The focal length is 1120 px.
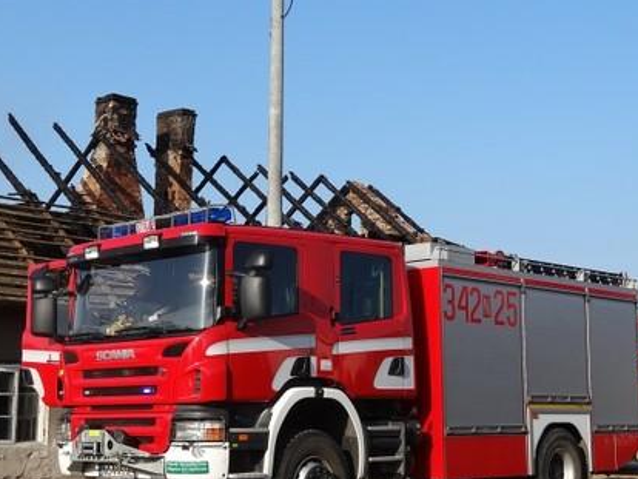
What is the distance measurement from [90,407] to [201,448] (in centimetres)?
158

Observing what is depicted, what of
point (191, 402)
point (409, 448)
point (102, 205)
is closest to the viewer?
point (191, 402)

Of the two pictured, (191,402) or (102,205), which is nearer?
(191,402)

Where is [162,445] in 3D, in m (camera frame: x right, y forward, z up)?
(-1.48, 10.49, -1.96)

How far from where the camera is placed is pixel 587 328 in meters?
15.0

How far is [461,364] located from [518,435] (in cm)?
139

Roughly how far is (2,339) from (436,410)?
663cm

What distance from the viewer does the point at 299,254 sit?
37.0 ft

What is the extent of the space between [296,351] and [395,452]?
186 centimetres

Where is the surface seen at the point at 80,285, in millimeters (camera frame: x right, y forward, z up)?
(-2493, 11589, -484)

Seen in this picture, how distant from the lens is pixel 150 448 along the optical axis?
1060 cm

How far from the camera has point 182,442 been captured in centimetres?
1032

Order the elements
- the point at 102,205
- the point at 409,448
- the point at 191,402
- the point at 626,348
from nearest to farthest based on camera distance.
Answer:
the point at 191,402, the point at 409,448, the point at 626,348, the point at 102,205

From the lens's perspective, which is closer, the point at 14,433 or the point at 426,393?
the point at 426,393

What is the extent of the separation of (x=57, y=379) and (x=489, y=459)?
509 centimetres

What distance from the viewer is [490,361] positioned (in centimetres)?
1326

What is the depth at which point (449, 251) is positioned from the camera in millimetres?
12988

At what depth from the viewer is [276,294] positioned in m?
10.9

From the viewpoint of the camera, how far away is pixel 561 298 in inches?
574

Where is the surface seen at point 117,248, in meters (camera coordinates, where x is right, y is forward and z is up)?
(-2.04, 11.27, -0.09)

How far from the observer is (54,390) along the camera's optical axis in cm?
1177

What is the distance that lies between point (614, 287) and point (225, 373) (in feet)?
24.2

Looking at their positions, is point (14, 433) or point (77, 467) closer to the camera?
point (77, 467)
